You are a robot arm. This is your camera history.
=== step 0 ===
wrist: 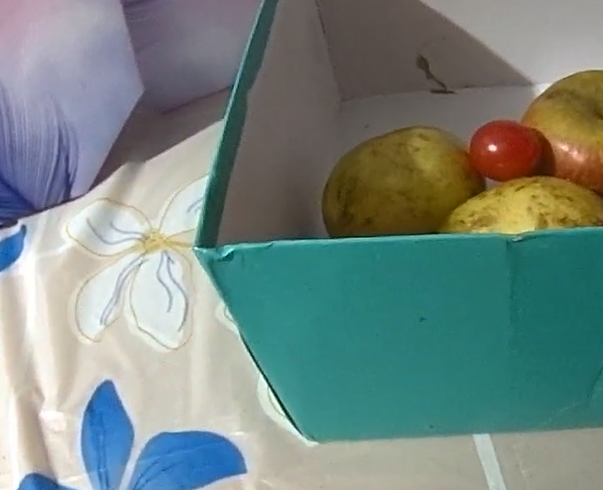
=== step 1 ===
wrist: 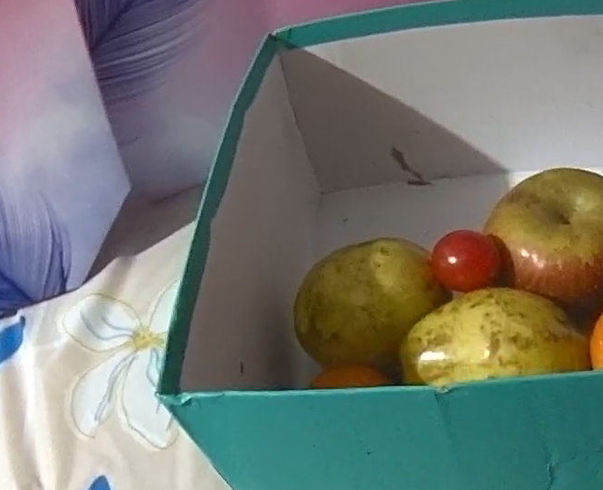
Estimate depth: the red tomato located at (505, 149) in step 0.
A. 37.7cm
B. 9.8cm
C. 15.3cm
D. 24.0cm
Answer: D
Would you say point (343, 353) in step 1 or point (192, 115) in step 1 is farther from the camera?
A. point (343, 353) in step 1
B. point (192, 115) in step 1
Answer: B
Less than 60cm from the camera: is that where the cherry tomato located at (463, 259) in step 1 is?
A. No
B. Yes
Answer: B
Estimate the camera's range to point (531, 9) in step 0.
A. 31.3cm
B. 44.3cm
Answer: A
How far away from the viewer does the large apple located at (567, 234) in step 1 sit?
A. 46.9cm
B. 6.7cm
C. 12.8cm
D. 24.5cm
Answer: D
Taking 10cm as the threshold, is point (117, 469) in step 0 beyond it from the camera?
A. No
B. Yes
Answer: B
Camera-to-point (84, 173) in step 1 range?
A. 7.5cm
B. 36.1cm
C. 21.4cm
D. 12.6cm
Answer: B
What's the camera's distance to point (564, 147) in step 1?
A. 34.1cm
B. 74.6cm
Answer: A
